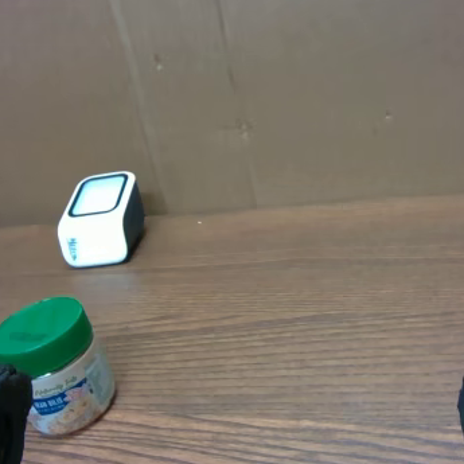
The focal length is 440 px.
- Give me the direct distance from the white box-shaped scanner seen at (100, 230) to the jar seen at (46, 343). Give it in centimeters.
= 27.1
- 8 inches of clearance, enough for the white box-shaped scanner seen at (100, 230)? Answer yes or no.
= Yes
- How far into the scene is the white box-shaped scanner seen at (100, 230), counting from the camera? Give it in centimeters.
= 54.9
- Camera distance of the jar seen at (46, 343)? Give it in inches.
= 11.6
